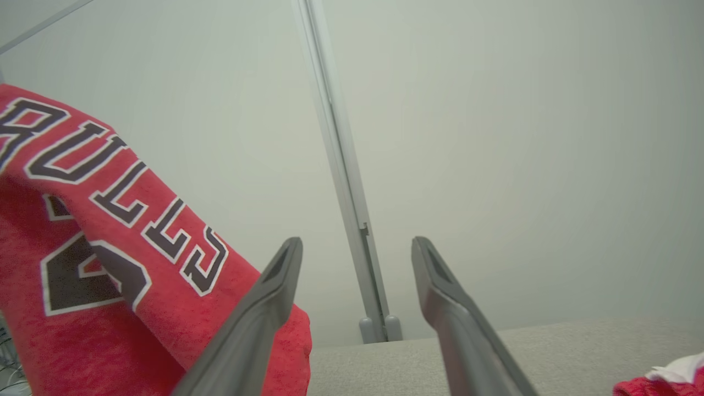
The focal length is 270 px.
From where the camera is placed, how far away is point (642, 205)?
55.7cm

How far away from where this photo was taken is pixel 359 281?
0.719 metres

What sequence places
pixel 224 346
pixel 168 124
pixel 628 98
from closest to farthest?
pixel 224 346 → pixel 628 98 → pixel 168 124

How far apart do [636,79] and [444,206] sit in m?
0.462

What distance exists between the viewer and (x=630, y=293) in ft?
1.929

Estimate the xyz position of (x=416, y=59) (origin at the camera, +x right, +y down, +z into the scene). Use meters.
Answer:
(0.148, -0.358, 0.603)

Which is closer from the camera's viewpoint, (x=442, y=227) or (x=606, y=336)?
(x=606, y=336)

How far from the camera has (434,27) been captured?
1.914 feet

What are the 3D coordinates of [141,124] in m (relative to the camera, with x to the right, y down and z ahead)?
(-0.595, -0.272, 0.761)

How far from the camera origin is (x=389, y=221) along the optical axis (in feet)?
2.212

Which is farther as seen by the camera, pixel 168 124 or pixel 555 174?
pixel 168 124

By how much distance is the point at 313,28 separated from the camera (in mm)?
626

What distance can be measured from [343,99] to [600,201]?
24.41 inches

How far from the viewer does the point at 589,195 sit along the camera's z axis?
0.576m

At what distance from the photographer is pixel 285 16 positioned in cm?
63.5

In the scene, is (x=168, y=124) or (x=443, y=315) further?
(x=168, y=124)

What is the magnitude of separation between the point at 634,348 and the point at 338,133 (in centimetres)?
63.6

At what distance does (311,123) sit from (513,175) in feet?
1.611

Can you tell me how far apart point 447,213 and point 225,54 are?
680 mm

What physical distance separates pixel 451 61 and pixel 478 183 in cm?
27.6

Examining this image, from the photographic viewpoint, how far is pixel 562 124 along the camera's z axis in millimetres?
566

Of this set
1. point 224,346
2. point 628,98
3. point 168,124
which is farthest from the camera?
point 168,124

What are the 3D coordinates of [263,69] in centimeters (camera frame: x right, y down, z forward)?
(-21.5, -37.3, 67.2)
